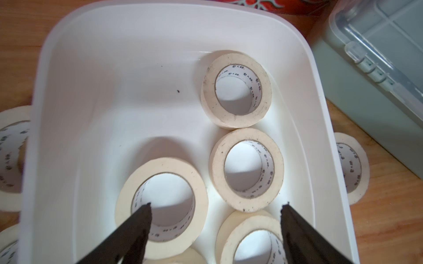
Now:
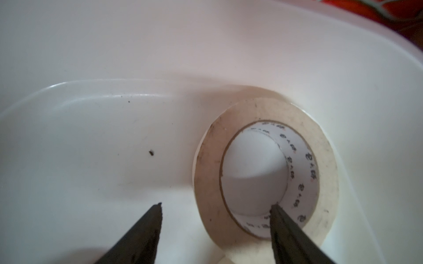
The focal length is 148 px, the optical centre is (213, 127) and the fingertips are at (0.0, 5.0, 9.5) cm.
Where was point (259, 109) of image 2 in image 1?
[230, 58]
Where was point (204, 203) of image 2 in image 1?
[209, 101]
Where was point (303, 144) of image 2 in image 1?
[253, 74]
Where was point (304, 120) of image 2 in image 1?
[252, 62]
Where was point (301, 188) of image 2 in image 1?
[256, 98]
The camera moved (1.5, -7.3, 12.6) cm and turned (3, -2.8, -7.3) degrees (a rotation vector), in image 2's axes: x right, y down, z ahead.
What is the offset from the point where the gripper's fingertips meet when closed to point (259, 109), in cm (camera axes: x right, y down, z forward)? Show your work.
Match in image 1: (230, 58)
Lens distortion: small, but non-square pixels can throw off triangulation
Depth by eye ≈ 11.8 cm
Right of the camera = (x - centre x) × depth / focal length = (259 - 213) × 11.8 / 148 = 3.7 cm
Down from the camera = (y - centre y) × depth / focal length = (109 - 127) × 11.8 / 148 = -1.4 cm
From the fingertips = (right, down, depth) - fingertips = (3.7, -1.4, 11.8) - (0.0, 5.0, 9.5) = (3.7, -6.4, 2.3) cm
Between the fingers? no
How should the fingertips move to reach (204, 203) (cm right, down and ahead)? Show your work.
Match in image 1: (209, 101)
Lens distortion: small, but non-square pixels can throw off triangulation
Depth by eye ≈ 9.9 cm
Right of the camera ≈ -0.6 cm
Down from the camera ≈ 4.7 cm
From the fingertips = (right, down, depth) - fingertips = (-0.6, 4.7, 9.9) - (0.0, 5.0, 9.5) = (-0.6, -0.3, 0.4) cm
Between the fingers? yes
